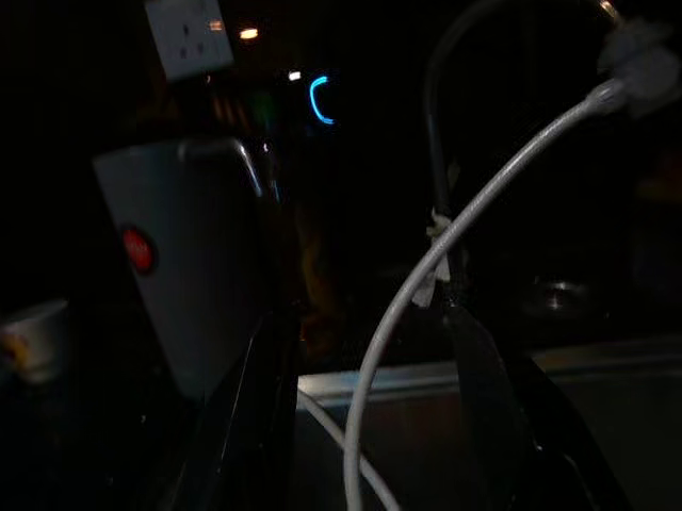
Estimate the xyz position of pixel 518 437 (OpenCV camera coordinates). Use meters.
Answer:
(0.029, 0.031, 0.069)

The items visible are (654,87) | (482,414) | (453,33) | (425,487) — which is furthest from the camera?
(425,487)

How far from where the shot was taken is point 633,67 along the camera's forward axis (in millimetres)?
268

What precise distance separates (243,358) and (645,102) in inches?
12.03

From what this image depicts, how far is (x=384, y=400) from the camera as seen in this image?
0.406 metres

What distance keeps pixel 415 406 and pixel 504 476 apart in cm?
35.4

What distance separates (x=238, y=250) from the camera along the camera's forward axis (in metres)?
0.383

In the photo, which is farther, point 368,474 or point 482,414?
point 368,474

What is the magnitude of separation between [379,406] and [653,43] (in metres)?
0.349

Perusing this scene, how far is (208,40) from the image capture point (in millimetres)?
438

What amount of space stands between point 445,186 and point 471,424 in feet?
1.098

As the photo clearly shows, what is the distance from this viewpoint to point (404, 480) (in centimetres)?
41.4

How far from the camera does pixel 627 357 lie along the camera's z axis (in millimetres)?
376

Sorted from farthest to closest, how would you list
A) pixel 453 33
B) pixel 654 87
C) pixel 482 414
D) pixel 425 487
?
pixel 425 487, pixel 453 33, pixel 654 87, pixel 482 414

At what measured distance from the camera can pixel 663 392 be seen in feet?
1.185

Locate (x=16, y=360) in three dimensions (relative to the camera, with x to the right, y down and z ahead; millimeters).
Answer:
(-376, 129, 493)

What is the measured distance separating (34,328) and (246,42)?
0.404 meters

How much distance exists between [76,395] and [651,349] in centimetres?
57.2

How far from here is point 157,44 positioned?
44.6cm

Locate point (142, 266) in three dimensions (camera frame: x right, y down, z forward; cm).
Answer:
(-17.2, 1.5, 36.8)

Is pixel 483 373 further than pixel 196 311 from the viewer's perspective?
No

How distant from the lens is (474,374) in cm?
8.7

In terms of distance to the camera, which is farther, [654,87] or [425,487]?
[425,487]
